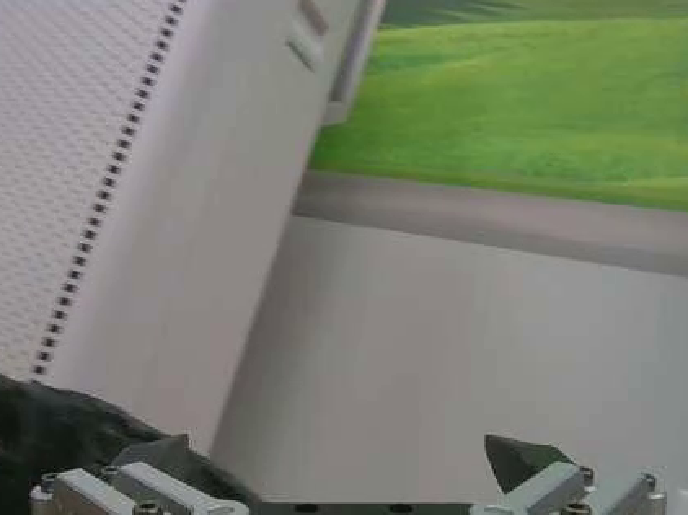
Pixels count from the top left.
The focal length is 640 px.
(1) Is it the spot at (607, 400) or the spot at (426, 144) that's closer to the camera? Return JSON.
Solution: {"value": "spot at (607, 400)"}
(2) Would you say the spot at (80, 74) lies more than 10 in from where the camera is? Return JSON.
Solution: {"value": true}
(3) The spot at (31, 100) from the spot at (607, 400), distance, in inches? Return JSON.
Solution: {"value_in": 30.8}
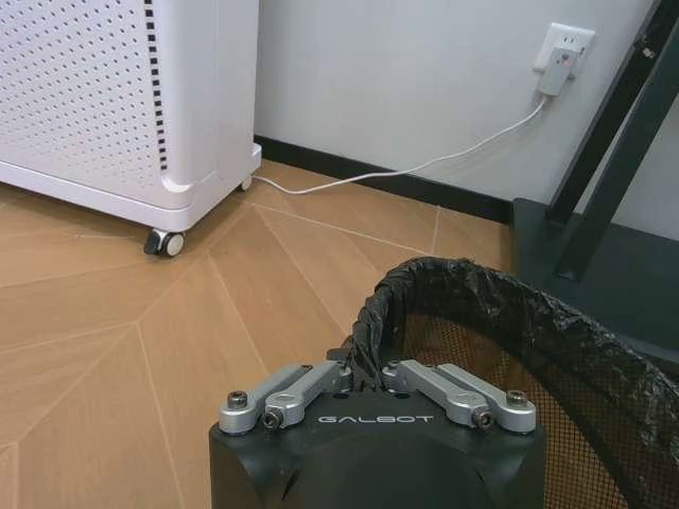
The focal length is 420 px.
(4) Is it the spot at (604, 29) or the spot at (37, 137) that's closer to the camera? Return JSON.
Solution: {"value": "spot at (37, 137)"}
(5) Would you say the spot at (577, 101) lies more than 20 in from where the camera is? Return JSON.
Solution: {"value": true}
(6) The spot at (77, 44) from the spot at (97, 226), distance, in inches? Return JSON.
Solution: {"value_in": 13.0}
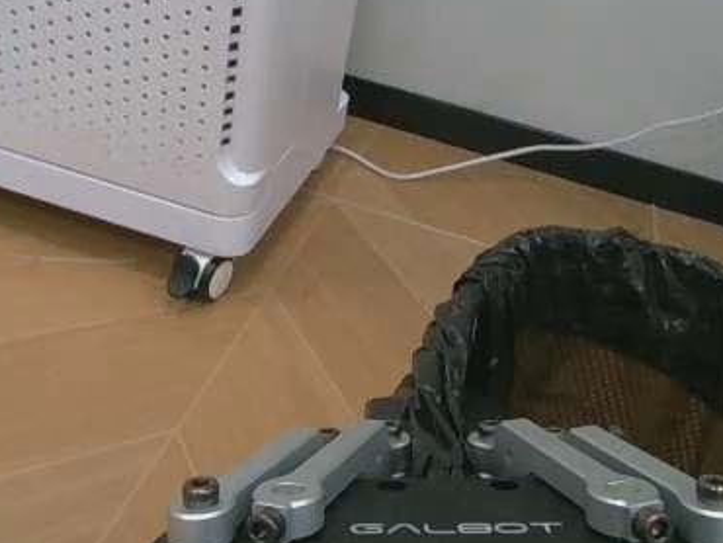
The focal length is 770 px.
(7) Is it the spot at (346, 301) or the spot at (0, 415) that's closer to the camera? Return JSON.
Solution: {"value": "spot at (0, 415)"}
(8) Would you say the spot at (573, 104) lies more than 90 in from where the camera is? Return JSON.
Solution: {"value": false}
(9) The spot at (679, 129) from the spot at (544, 45), distance, in inches? Return JSON.
Solution: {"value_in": 8.4}
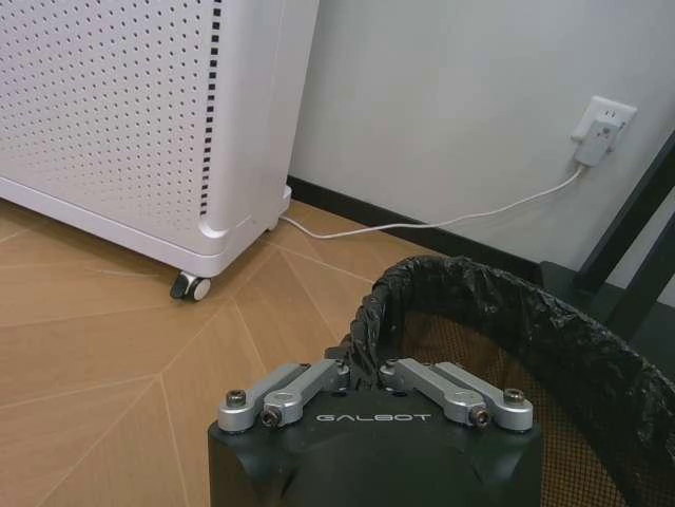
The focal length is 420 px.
(10) Is it the spot at (171, 488) or the white perforated appliance near (115, 117) that's closer to the camera? Return JSON.
Solution: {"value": "spot at (171, 488)"}
(11) Would you say the spot at (349, 212) lies more than 18 in from where the camera is? Return JSON.
Solution: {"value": true}
(12) The spot at (315, 124) from the white perforated appliance near (115, 117), distance, in inches? Return JSON.
Solution: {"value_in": 20.2}
